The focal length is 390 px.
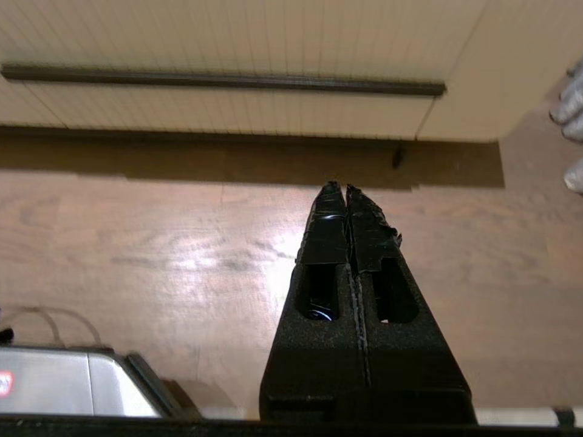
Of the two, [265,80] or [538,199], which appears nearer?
[265,80]

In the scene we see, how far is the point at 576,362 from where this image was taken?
2.081 ft

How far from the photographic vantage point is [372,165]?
787 millimetres

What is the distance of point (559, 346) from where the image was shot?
0.645 metres

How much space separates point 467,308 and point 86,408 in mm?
587

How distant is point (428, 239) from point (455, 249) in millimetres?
52

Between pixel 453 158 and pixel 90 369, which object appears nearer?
pixel 90 369

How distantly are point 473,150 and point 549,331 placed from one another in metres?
0.366

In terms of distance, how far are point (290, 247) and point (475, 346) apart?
0.362 m

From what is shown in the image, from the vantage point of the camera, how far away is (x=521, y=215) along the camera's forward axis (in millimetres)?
736

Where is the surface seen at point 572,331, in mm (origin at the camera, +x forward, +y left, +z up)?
(654, -486, -195)

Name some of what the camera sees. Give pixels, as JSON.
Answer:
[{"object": "brown wooden floor", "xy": [98, 243]}]

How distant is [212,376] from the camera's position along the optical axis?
2.148 ft

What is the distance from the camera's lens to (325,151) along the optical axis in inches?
31.69

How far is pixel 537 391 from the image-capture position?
0.620m

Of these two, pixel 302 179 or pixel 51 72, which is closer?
pixel 51 72

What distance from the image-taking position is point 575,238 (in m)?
0.716

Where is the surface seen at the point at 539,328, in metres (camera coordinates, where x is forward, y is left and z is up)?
(0.658, -0.429, -0.191)
